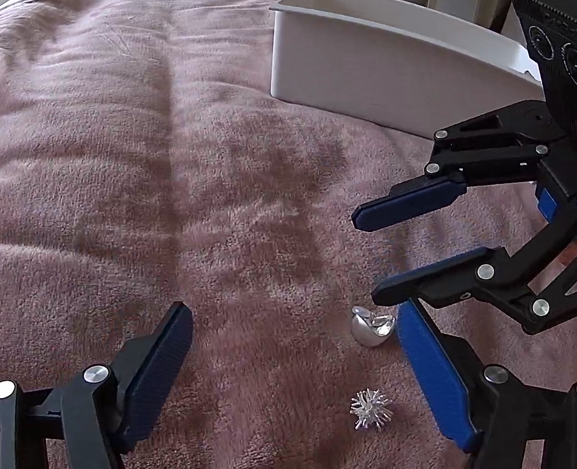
Operator: How do the pink bed cover at column 64, row 167 and the white tray at column 373, row 66 compare, which is closer to the camera?
Robot: The pink bed cover
Operator: Need depth of the smooth rounded silver earring at column 372, row 328 from the camera. No need to be exact.
Robot: 7 inches
Operator: Need depth of the spiky silver earring at column 370, row 410 from the camera. No need to be exact.
Robot: 6 inches
